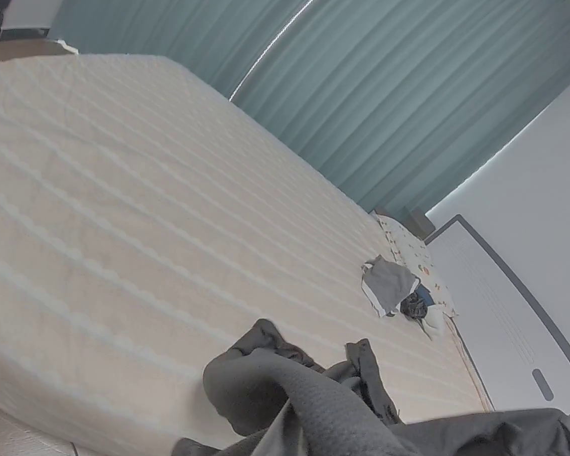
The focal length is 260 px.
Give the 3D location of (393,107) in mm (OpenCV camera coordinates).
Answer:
(712, -840, 1615)

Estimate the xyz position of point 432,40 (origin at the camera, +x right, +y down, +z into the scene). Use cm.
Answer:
(90.6, -125.9, 135.0)

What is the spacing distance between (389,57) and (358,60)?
0.660ft

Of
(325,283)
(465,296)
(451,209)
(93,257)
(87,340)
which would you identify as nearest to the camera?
(87,340)

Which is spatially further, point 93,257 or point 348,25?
point 348,25

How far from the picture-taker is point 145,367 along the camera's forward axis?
10.33 inches

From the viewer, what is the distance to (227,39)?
1.490 metres

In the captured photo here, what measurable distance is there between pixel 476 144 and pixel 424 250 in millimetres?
974

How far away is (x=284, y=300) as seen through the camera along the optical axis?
0.514 metres

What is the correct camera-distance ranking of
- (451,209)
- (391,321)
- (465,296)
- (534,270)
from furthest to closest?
(451,209)
(465,296)
(534,270)
(391,321)

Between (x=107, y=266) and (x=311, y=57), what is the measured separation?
1689 millimetres

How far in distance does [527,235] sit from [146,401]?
68.15 inches

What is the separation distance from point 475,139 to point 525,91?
0.594 meters

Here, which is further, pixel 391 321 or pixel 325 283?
pixel 391 321

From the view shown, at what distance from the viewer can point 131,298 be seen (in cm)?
31.6

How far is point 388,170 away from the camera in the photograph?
1845 mm

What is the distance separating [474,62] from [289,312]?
2.033 metres

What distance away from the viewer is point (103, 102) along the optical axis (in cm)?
57.4

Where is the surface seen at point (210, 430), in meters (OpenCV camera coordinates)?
(-0.098, 0.238, 0.254)

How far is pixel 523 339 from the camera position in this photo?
0.802 m

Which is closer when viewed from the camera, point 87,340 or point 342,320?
point 87,340

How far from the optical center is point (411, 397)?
1.727 ft

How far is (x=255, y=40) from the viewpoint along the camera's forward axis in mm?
1483
